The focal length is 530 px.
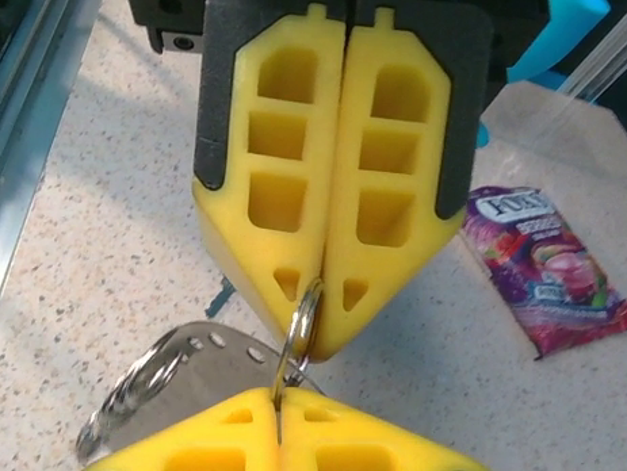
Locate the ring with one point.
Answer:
[301, 320]

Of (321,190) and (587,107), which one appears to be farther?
(587,107)

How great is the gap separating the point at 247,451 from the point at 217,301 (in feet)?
0.88

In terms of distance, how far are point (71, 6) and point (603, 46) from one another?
0.72m

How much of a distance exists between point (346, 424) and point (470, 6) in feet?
0.26

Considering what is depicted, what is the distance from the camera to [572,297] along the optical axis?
0.44 m

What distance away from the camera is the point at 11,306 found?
0.28 meters

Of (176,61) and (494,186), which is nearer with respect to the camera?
(176,61)

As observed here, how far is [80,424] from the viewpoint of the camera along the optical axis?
25.7 centimetres

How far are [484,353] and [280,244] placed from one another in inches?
13.40

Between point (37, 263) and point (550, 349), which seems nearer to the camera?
point (37, 263)

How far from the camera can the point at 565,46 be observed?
48.9 cm

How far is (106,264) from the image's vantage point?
0.32m

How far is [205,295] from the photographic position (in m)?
0.33

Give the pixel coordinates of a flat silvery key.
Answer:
(201,360)

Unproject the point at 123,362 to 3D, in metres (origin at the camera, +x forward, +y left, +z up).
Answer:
(0.285, 0.104, -0.069)

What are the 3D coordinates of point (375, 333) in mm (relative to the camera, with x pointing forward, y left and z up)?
(370, -42, -67)

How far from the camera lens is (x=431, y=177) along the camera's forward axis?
0.10 m

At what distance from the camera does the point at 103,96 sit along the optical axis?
398mm
